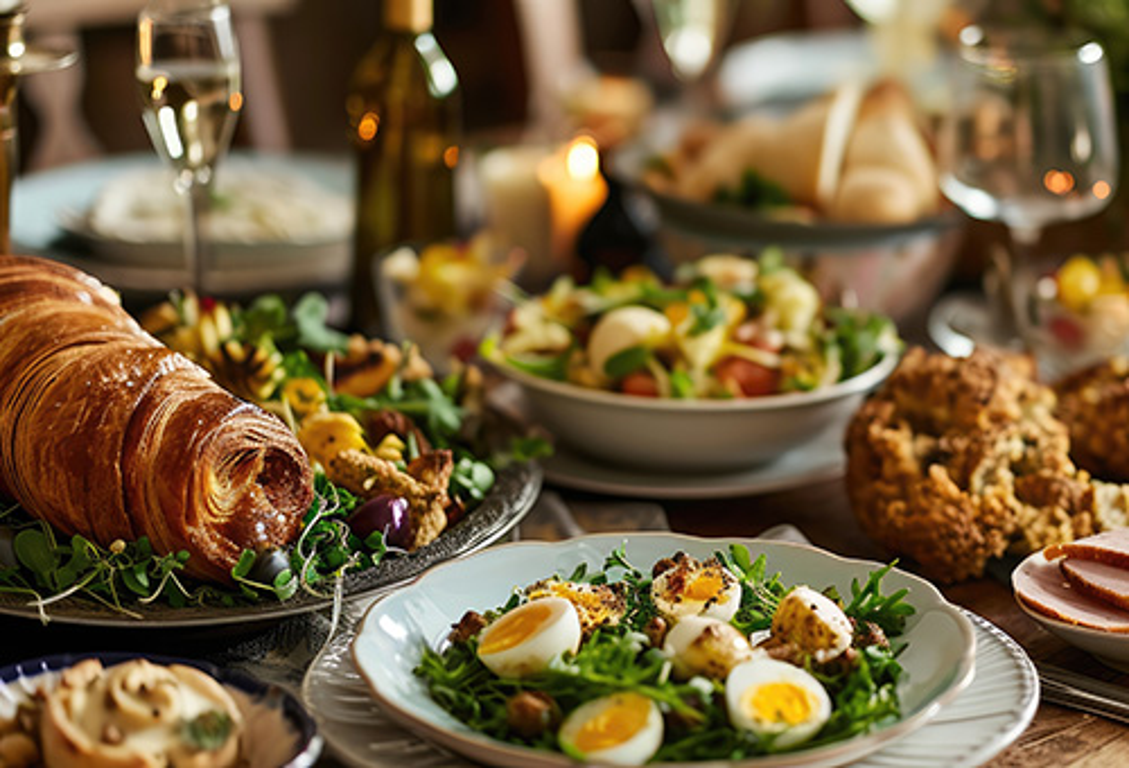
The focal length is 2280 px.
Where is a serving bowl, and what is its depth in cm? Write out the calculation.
Location: (694, 423)
Edges: (540, 423), (852, 414)
Span in pixels = sqrt((852 - 540)^2 + (423 - 414)^2) = 312 px
Real span ≈ 18.2 cm
Depth = focal length * real span / span in pixels = 2280 * 18.2 / 312 = 133.0 cm
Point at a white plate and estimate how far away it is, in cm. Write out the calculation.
Location: (156, 263)
Edges: (12, 217), (346, 245)
Span in pixels = sqrt((346 - 12)^2 + (245 - 217)^2) = 335 px
Real span ≈ 23.8 cm
Depth = focal length * real span / span in pixels = 2280 * 23.8 / 335 = 162.0 cm
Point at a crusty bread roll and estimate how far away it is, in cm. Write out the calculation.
Location: (886, 163)
Edges: (879, 222), (895, 82)
Span in pixels = sqrt((895 - 879)^2 + (222 - 82)^2) = 141 px
Real span ≈ 10.0 cm
Depth = focal length * real span / span in pixels = 2280 * 10.0 / 141 = 161.7 cm
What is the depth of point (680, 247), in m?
1.637
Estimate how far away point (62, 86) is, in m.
2.196
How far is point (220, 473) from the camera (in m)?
1.117
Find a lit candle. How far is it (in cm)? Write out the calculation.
Location: (572, 195)
Edges: (563, 269), (581, 136)
Span in pixels = sqrt((581 - 563)^2 + (269 - 136)^2) = 134 px
Real span ≈ 10.4 cm
Depth = focal length * real span / span in pixels = 2280 * 10.4 / 134 = 177.0 cm
